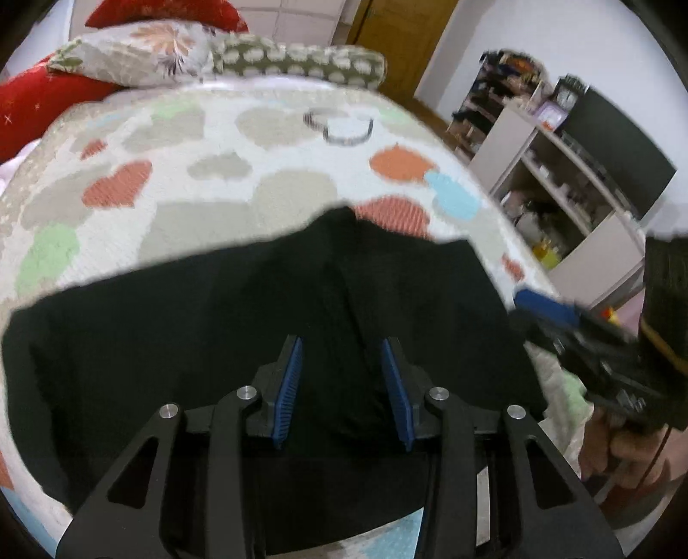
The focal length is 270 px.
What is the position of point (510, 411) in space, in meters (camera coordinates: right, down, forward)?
(0.053, 0.041, 0.063)

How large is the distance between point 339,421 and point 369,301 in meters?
0.074

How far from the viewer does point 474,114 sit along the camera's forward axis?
1.608 meters

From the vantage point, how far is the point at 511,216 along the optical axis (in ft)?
4.230

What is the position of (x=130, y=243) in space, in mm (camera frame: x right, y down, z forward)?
(-172, -31, 165)

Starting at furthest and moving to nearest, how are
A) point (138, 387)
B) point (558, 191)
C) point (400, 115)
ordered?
point (558, 191), point (400, 115), point (138, 387)

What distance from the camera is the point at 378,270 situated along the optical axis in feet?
0.586

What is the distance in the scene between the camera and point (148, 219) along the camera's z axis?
0.597ft

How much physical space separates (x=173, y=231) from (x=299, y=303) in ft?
0.414

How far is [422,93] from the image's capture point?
241.1cm

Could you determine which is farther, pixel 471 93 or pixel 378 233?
pixel 471 93

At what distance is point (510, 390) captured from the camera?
0.518 feet

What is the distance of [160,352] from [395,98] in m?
3.297

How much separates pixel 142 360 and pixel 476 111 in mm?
2352

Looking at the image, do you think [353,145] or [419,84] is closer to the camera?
[353,145]

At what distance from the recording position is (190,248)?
0.179 meters

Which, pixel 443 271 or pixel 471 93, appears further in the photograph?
pixel 471 93

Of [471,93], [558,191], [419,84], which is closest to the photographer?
[558,191]

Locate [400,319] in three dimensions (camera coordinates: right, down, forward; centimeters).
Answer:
(3.8, 2.4, 16.4)

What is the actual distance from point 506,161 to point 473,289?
5.025ft

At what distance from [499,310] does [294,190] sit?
0.220 meters

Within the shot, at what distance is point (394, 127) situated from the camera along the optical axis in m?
0.406

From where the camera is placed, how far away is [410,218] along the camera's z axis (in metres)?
0.268
